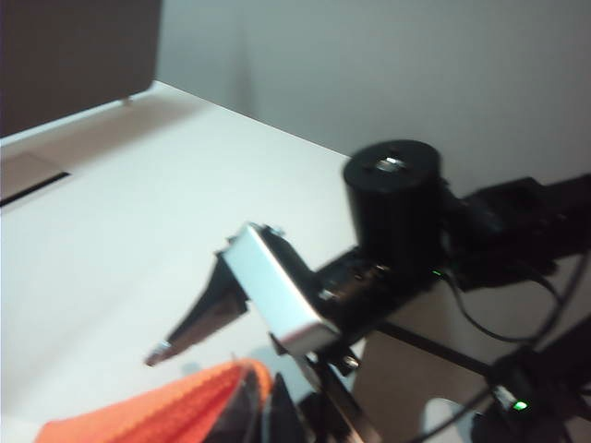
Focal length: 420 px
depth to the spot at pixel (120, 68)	0.913 metres
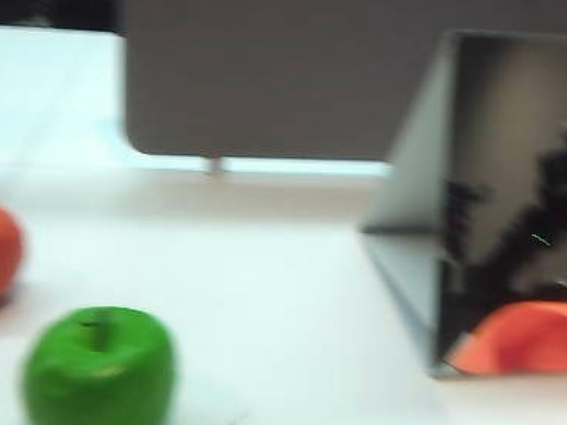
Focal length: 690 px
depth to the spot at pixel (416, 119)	0.501 metres
